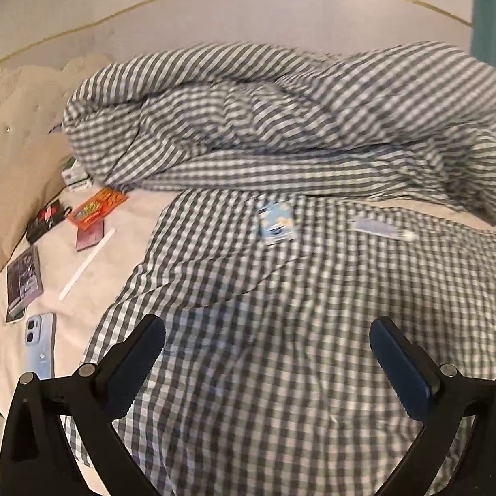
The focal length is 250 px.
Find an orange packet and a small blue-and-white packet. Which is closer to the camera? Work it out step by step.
Orange packet: pixel (96, 206), depth: about 47.2 cm
Small blue-and-white packet: pixel (276, 223), depth: about 39.7 cm
Compare the depths: 39.7 < 47.2
Closer: small blue-and-white packet
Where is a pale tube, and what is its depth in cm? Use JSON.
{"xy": [382, 229], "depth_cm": 40.1}
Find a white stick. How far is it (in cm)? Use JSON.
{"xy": [86, 263], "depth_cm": 37.2}
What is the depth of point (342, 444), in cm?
19.9
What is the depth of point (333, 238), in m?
0.393
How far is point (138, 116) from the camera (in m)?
0.418
